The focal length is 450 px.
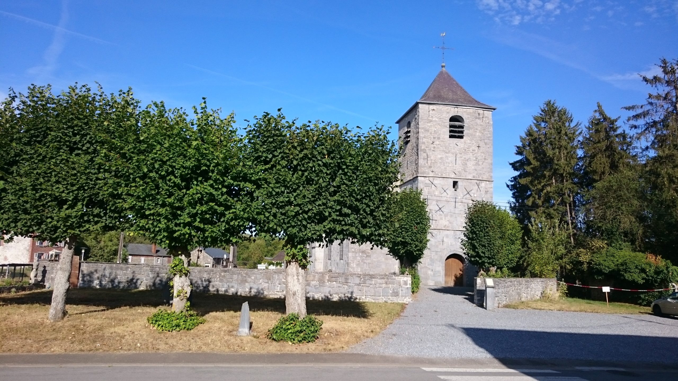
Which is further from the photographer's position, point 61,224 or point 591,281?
point 591,281

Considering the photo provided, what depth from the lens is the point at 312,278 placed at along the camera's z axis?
61.6ft

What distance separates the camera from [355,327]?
1204 centimetres

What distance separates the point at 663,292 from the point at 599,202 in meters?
7.88

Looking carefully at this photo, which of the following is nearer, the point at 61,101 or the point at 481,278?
the point at 61,101

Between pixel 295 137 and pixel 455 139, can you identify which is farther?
pixel 455 139

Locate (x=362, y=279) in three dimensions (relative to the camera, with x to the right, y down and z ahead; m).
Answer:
(0.95, 3.66, 18.58)

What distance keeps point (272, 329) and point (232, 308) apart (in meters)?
5.04

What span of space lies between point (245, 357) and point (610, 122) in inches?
1326

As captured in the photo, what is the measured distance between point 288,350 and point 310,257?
32588mm

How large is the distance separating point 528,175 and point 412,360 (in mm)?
34248

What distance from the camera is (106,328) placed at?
34.8ft

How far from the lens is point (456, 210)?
102 ft

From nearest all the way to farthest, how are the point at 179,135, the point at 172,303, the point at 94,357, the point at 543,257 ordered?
the point at 94,357, the point at 179,135, the point at 172,303, the point at 543,257

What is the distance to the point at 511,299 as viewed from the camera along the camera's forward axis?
19.8 m

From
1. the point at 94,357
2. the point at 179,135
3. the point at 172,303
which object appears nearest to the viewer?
the point at 94,357

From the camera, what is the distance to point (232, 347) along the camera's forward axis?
30.7 feet

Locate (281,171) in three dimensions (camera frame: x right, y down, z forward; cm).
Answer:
(-138, -45, 1080)

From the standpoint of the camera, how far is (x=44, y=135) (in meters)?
11.9

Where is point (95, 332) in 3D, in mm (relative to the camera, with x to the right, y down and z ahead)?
(-5483, 3197, 10195)

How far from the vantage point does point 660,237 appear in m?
23.6

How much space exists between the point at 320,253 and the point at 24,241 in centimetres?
3016

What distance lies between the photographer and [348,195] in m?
11.1
